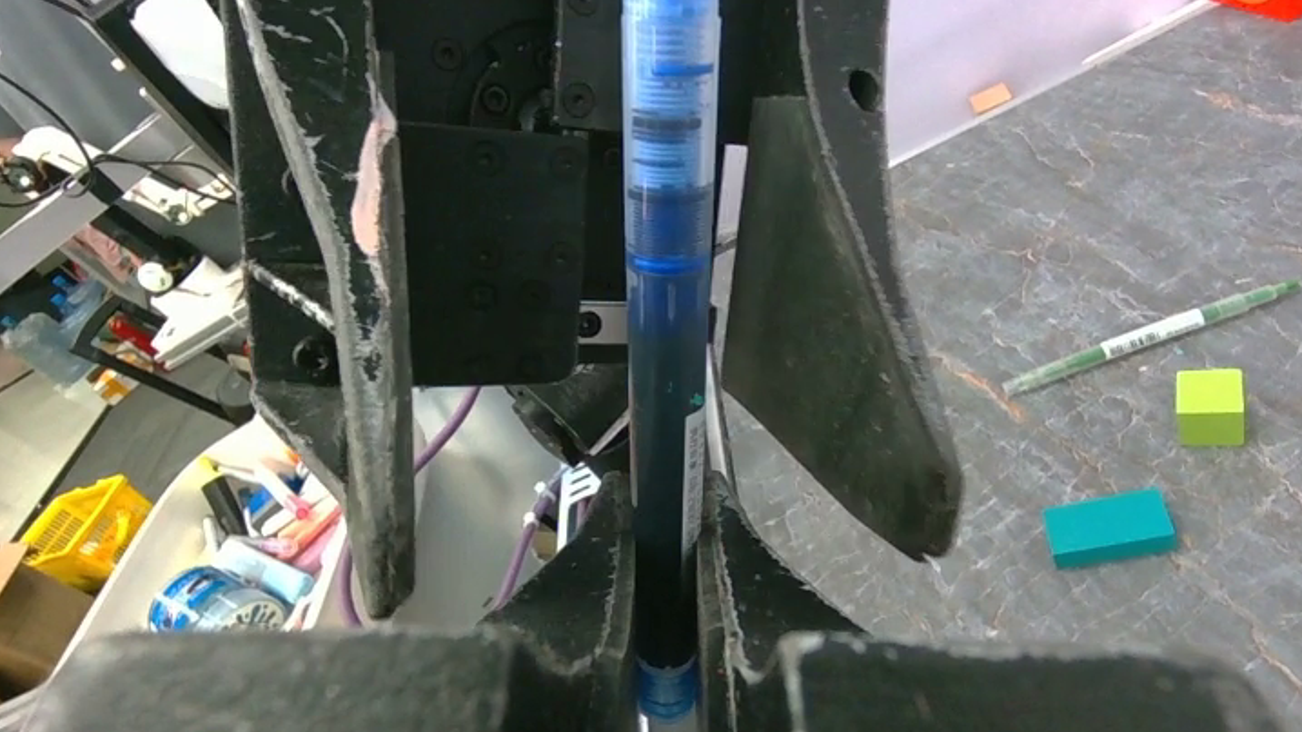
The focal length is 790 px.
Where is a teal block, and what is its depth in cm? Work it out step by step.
Pixel: (1117, 527)
Opposite edges: (1104, 498), (1115, 560)
Span in the image = sqrt((1115 - 1104)^2 + (560 - 498)^2) = 63 px
True span ≈ 2.8 cm
Distance = focal length * true span / span in the image = 790 * 2.8 / 63 = 35.1 cm
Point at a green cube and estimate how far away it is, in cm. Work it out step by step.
Pixel: (1210, 391)
Opposite edges: (1210, 369), (1210, 445)
Span in the image = 445 - 369 = 76 px
True span ≈ 3.5 cm
Distance = focal length * true span / span in the image = 790 * 3.5 / 76 = 36.4 cm
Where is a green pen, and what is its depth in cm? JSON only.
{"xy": [1188, 322], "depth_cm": 39.6}
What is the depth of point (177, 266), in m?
1.213
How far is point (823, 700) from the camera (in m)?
0.033
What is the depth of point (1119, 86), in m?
0.558
